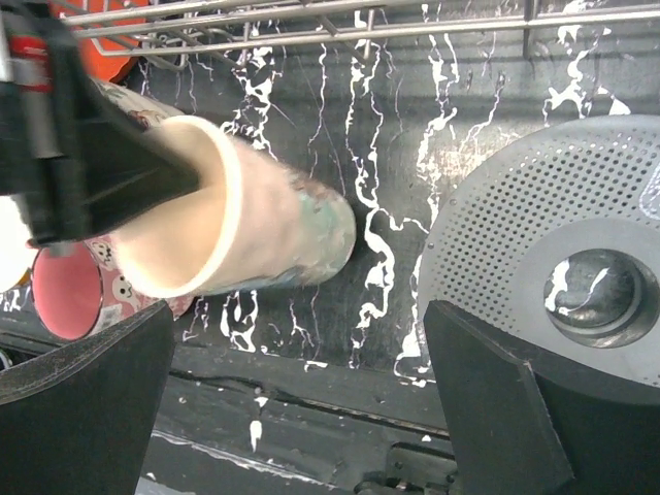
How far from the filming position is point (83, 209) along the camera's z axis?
0.21m

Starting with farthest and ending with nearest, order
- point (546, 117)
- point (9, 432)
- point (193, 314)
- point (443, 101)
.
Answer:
point (193, 314)
point (443, 101)
point (546, 117)
point (9, 432)

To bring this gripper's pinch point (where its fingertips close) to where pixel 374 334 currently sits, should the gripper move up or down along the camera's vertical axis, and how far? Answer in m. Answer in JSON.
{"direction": "down", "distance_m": 0.051}

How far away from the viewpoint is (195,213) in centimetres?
27.8

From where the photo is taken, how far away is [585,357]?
0.833 feet

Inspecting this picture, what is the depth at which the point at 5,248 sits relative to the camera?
1.454 ft

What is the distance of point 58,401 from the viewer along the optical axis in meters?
0.08

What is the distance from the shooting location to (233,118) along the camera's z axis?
417 millimetres

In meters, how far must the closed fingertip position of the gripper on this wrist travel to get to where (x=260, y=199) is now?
0.08

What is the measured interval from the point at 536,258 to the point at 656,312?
0.06 metres

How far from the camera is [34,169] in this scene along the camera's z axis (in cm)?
17.7

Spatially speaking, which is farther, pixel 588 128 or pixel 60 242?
pixel 588 128

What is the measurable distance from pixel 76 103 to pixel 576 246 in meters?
0.26

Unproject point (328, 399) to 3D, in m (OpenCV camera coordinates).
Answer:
(-0.002, 0.133, 0.388)

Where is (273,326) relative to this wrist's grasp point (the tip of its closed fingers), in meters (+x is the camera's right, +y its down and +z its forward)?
(-0.042, 0.051, 0.256)

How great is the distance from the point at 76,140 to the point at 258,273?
107mm

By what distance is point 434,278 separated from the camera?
0.930 feet

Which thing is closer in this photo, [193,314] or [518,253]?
[518,253]

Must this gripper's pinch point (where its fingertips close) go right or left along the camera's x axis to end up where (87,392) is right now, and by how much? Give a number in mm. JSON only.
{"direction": "left", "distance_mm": 39}

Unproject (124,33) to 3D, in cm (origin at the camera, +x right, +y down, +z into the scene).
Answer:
(-13.2, -13.7, 27.9)

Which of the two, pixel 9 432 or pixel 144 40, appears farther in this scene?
pixel 144 40

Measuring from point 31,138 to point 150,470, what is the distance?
41.4 centimetres

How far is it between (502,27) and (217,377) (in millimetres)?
380

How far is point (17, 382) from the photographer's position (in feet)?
0.25

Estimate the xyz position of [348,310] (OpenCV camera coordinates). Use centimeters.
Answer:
(1.5, 5.3, 37.7)

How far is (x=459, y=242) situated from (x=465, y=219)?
0.01 metres

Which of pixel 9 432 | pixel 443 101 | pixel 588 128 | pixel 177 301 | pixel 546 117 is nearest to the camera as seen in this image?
pixel 9 432
